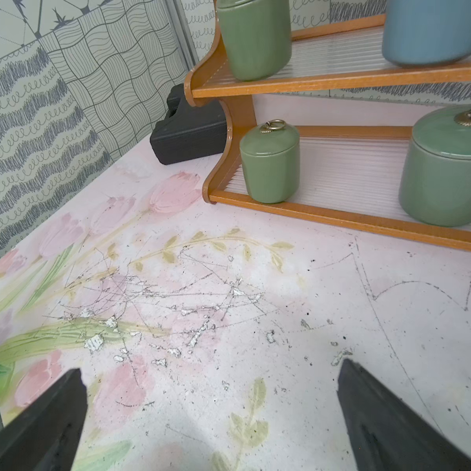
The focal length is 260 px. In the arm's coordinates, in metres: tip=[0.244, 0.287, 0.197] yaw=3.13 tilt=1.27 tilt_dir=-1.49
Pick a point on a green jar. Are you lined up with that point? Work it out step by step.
Green jar: pixel (270, 144)
Spot straight below the gripper: (274, 458)
Offset right in the picture ≈ 0.052 m
Offset up in the picture ≈ 0.260 m
Picture right, in the arm's axes = (cos(yaw), sin(yaw)) = (cos(3.13), sin(3.13)) = (-1.000, 0.012)
Picture up, in the arm's axes = (-sin(yaw), cos(yaw)) = (-0.012, -1.000)
Move = offset right × picture right + offset up × picture up = 0.052 × (-1.000, 0.012) + 0.260 × (-0.012, -1.000) = (-0.055, -0.259) m
Target = tip + move = (0.244, 0.287) + (-0.055, -0.259) = (0.189, 0.028) m
Length of the move = √((-0.055)² + (-0.259)²) = 0.265 m
Lined up (within 0.02 m)? 0.265 ≥ 0.02, so no
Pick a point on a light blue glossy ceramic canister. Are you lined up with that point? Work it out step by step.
Light blue glossy ceramic canister: pixel (435, 31)
Spot straight below the gripper: (274, 458)
Offset right in the picture ≈ 0.178 m
Offset up in the picture ≈ 0.206 m
Picture right, in the arm's axes = (cos(yaw), sin(yaw)) = (cos(3.13), sin(3.13)) = (-1.000, 0.012)
Picture up, in the arm's axes = (-sin(yaw), cos(yaw)) = (-0.012, -1.000)
Move = offset right × picture right + offset up × picture up = 0.178 × (-1.000, 0.012) + 0.206 × (-0.012, -1.000) = (-0.180, -0.204) m
Target = tip + move = (0.244, 0.287) + (-0.180, -0.204) = (0.064, 0.083) m
Length of the move = √((-0.180)² + (-0.204)²) = 0.272 m
Lined up (within 0.02 m)? 0.272 ≥ 0.02, so no
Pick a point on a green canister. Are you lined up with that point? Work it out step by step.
Green canister: pixel (469, 143)
Spot straight below the gripper: (274, 458)
Offset right in the picture ≈ 0.207 m
Offset up in the picture ≈ 0.176 m
Picture right, in the arm's axes = (cos(yaw), sin(yaw)) = (cos(3.13), sin(3.13)) = (-1.000, 0.012)
Picture up, in the arm's axes = (-sin(yaw), cos(yaw)) = (-0.012, -1.000)
Move = offset right × picture right + offset up × picture up = 0.207 × (-1.000, 0.012) + 0.176 × (-0.012, -1.000) = (-0.209, -0.174) m
Target = tip + move = (0.244, 0.287) + (-0.209, -0.174) = (0.035, 0.113) m
Length of the move = √((-0.209)² + (-0.174)²) = 0.272 m
Lined up (within 0.02 m)? 0.272 ≥ 0.02, so no
